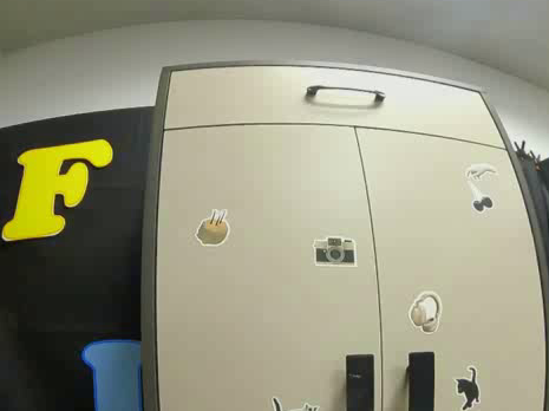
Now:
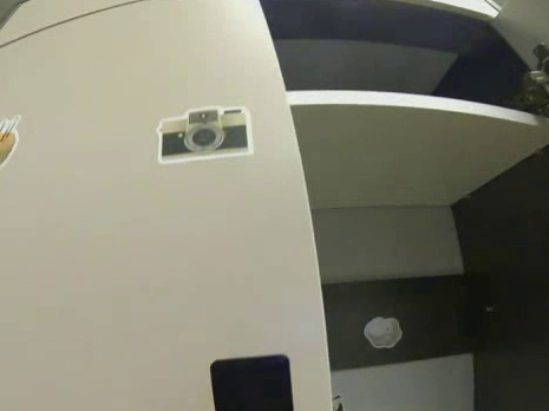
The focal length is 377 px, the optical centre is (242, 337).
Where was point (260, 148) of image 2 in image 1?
[360, 264]
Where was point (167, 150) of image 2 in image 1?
[318, 258]
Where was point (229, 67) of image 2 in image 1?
[345, 205]
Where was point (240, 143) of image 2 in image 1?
[351, 260]
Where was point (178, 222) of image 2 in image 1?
[324, 295]
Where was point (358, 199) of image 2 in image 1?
hidden
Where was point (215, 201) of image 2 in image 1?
[340, 287]
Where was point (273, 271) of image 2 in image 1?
[362, 321]
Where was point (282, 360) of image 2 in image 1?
[371, 356]
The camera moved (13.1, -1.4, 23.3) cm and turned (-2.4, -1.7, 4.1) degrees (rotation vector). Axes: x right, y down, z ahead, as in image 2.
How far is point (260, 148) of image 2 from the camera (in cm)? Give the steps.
Match in image 1: (360, 264)
Lens distortion: too large to triangulate
Depth ≈ 17.3 cm
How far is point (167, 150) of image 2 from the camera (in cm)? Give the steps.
Match in image 1: (318, 258)
Lens distortion: too large to triangulate
Depth ≈ 17.6 cm
